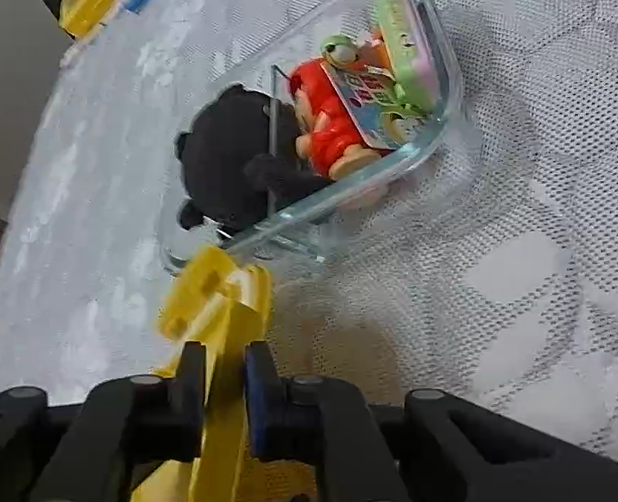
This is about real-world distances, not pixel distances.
How much distance lies between point [555, 304] and point [332, 54], point to point?
Answer:
161 millimeters
Is point [310, 284] nearer the camera than point [555, 304] is?
Answer:
No
Please tell me the depth of point [359, 101] as seen from the camera.
Answer:
266 millimeters
Work out how far point [540, 92] is from the camera's viewpoint.
Answer:
241 millimeters
I'd like to know the distance between point [587, 102] and point [359, 101].
Answer:
111 millimeters
